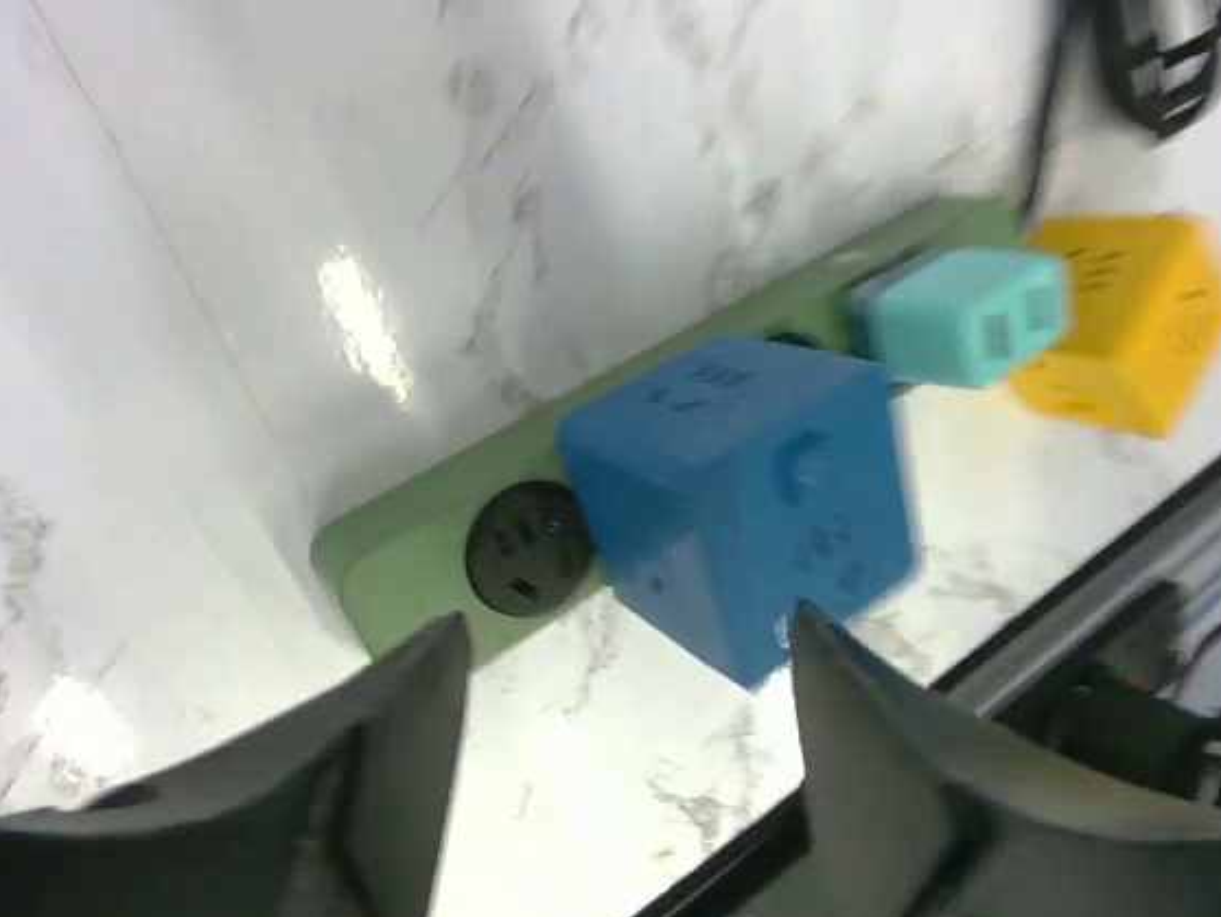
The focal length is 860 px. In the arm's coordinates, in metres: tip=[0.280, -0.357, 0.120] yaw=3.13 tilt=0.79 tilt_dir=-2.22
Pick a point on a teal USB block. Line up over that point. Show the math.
Teal USB block: at (961, 316)
Going straight down, the gripper lands at: (468, 532)
Error right in the picture ~ 0.118 m
Error up in the picture ~ 0.051 m
Picture right, in the arm's axes = (cos(yaw), sin(yaw)) = (cos(3.13), sin(3.13)) = (-1.000, 0.012)
Picture up, in the arm's axes = (-sin(yaw), cos(yaw)) = (-0.012, -1.000)
Move = error right * picture right + error up * picture up = 0.118 * (-1.000, 0.012) + 0.051 * (-0.012, -1.000) = (-0.119, -0.050) m
New position = tip + move = (0.280, -0.357) + (-0.119, -0.050) = (0.161, -0.407) m
Distance to move = sqrt((-0.119)**2 + (-0.050)**2) = 0.129 m
Lined up already (within 0.02 m)? 0.129 >= 0.02, so no
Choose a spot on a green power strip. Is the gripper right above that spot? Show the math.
Green power strip: at (388, 556)
Going straight down, the gripper lands at: (468, 532)
Error right in the picture ~ -0.019 m
Error up in the picture ~ -0.003 m
Picture right, in the arm's axes = (cos(yaw), sin(yaw)) = (cos(3.13), sin(3.13)) = (-1.000, 0.012)
Picture up, in the arm's axes = (-sin(yaw), cos(yaw)) = (-0.012, -1.000)
Move = error right * picture right + error up * picture up = -0.019 * (-1.000, 0.012) + (-0.003) * (-0.012, -1.000) = (0.019, 0.003) m
New position = tip + move = (0.280, -0.357) + (0.019, 0.003) = (0.299, -0.354) m
Distance to move = sqrt(0.019**2 + 0.003**2) = 0.019 m
Lined up (within 0.02 m)? 0.019 < 0.02, so yes
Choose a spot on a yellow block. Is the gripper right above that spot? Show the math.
Yellow block: at (1156, 300)
Going straight down, the gripper lands at: (468, 532)
Error right in the picture ~ 0.236 m
Error up in the picture ~ 0.055 m
Picture right, in the arm's axes = (cos(yaw), sin(yaw)) = (cos(3.13), sin(3.13)) = (-1.000, 0.012)
Picture up, in the arm's axes = (-sin(yaw), cos(yaw)) = (-0.012, -1.000)
Move = error right * picture right + error up * picture up = 0.236 * (-1.000, 0.012) + 0.055 * (-0.012, -1.000) = (-0.237, -0.052) m
New position = tip + move = (0.280, -0.357) + (-0.237, -0.052) = (0.043, -0.409) m
Distance to move = sqrt((-0.237)**2 + (-0.052)**2) = 0.243 m
Lined up (within 0.02 m)? 0.243 >= 0.02, so no
